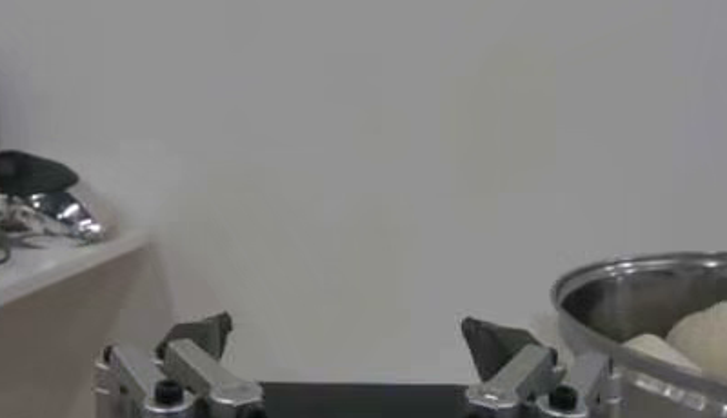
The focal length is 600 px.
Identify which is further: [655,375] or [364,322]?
[364,322]

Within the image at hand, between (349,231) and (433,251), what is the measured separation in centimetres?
10.2

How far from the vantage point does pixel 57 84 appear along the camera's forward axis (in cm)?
76.7

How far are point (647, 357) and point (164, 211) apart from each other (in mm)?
616

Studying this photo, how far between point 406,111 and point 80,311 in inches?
20.27

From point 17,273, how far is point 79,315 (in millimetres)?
256

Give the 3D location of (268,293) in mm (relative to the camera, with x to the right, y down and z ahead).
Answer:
(-122, 106, 755)

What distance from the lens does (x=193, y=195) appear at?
75.3 centimetres

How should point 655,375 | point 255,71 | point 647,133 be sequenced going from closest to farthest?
1. point 655,375
2. point 647,133
3. point 255,71

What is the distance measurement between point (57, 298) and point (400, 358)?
473 millimetres

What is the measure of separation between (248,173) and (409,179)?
20.1cm

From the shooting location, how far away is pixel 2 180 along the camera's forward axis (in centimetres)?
70.0

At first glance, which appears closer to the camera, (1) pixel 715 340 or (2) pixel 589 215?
(1) pixel 715 340

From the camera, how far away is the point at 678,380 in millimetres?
278

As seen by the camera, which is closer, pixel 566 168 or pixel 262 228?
pixel 566 168

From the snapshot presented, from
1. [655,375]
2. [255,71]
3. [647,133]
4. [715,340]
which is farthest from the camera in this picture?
[255,71]

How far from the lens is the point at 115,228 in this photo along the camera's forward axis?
0.752m

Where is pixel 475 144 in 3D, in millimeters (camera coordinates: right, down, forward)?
(126, -74, 690)

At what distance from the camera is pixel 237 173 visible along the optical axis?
0.740 meters

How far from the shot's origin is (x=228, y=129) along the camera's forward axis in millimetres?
735

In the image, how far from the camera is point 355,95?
70.5cm

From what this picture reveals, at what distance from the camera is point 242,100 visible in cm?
72.7

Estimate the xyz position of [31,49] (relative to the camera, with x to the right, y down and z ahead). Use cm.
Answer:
(-44.8, -21.4, 76.7)
